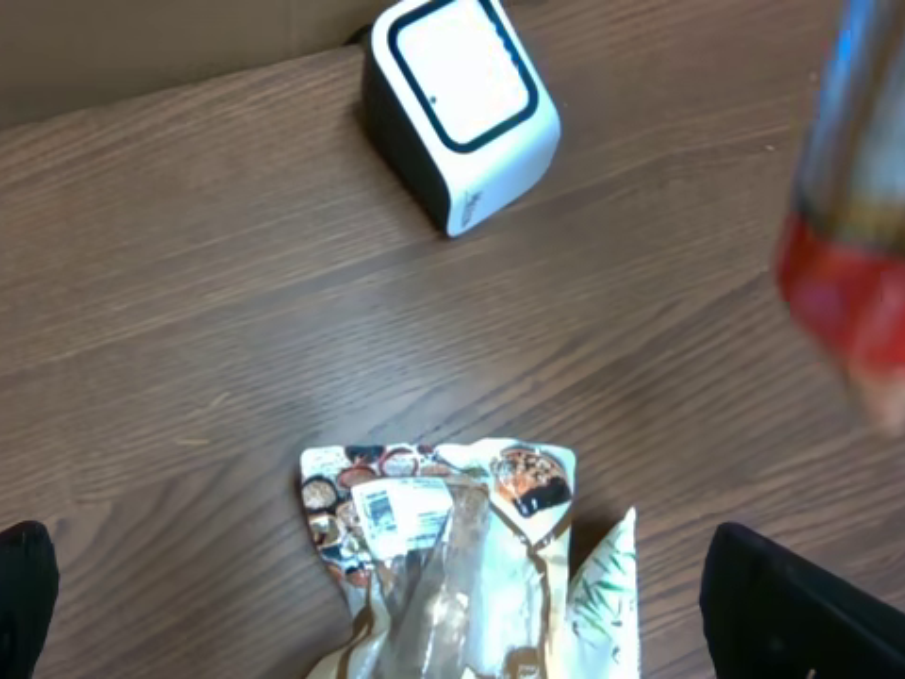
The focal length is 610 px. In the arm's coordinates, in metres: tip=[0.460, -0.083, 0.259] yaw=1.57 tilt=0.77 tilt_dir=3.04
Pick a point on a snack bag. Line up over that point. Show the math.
Snack bag: pixel (440, 519)
Spot straight below the gripper: (321, 543)
Error right in the picture ≈ 0.059 m
Error up in the picture ≈ 0.013 m
Picture right, in the arm's axes = (cos(yaw), sin(yaw)) = (cos(1.57), sin(1.57)) = (0.001, 1.000)
Picture up, in the arm's axes = (-sin(yaw), cos(yaw)) = (-1.000, 0.001)
Move = error right × picture right + error up × picture up = 0.059 × (0.001, 1.000) + 0.013 × (-1.000, 0.001) = (-0.013, 0.059) m
New position = tip + move = (0.460, -0.083) + (-0.013, 0.059) = (0.447, -0.024) m
Length of the move = √((-0.013)² + 0.059²) = 0.060 m
Lined up to begin with (within 0.02 m)? 0.060 ≥ 0.02, so no
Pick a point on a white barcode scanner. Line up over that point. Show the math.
White barcode scanner: pixel (462, 119)
Spot straight below the gripper: (321, 543)
Error right in the picture ≈ 0.071 m
Error up in the picture ≈ 0.232 m
Picture right, in the arm's axes = (cos(yaw), sin(yaw)) = (cos(1.57), sin(1.57)) = (0.001, 1.000)
Picture up, in the arm's axes = (-sin(yaw), cos(yaw)) = (-1.000, 0.001)
Move = error right × picture right + error up × picture up = 0.071 × (0.001, 1.000) + 0.232 × (-1.000, 0.001) = (-0.232, 0.071) m
New position = tip + move = (0.460, -0.083) + (-0.232, 0.071) = (0.228, -0.012) m
Length of the move = √((-0.232)² + 0.071²) = 0.243 m
Lined up to begin with (within 0.02 m)? 0.243 ≥ 0.02, so no
